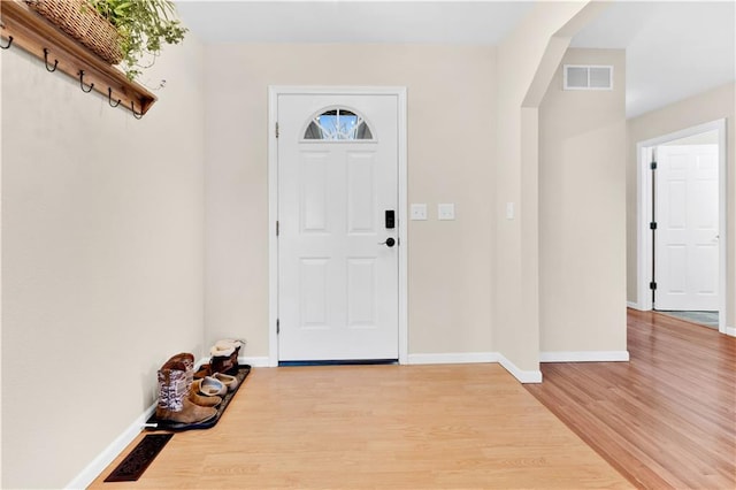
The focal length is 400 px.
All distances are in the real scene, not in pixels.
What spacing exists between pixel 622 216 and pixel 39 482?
11.7 ft

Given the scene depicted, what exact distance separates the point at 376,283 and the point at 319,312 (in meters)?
0.47

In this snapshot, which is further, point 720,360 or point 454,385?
point 720,360

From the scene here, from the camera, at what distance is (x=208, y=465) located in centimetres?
166

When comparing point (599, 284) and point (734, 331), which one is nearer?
point (599, 284)

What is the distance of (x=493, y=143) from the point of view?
9.67 ft

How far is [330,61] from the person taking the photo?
2883 mm

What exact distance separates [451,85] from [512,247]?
126cm

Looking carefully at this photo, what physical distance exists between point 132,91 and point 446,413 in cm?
218

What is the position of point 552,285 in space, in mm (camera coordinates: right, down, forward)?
(1388, 307, 2996)

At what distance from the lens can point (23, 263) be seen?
1.24 m

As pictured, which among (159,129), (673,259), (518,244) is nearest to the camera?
(159,129)

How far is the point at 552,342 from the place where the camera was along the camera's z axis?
9.85ft

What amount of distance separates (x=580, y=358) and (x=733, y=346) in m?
1.54

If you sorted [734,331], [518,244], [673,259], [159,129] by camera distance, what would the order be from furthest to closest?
[673,259] > [734,331] > [518,244] > [159,129]

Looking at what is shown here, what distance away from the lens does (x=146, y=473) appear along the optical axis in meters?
1.61

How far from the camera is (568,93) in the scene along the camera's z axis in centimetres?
296

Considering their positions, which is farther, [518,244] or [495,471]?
[518,244]

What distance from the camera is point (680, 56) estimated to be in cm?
324

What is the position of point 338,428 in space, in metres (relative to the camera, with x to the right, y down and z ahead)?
(-0.14, 0.90, 1.96)

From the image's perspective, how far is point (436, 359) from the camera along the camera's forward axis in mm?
2930

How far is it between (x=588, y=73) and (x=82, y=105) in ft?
10.5

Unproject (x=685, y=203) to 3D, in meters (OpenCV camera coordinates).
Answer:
(3.77, -0.50, 4.72)
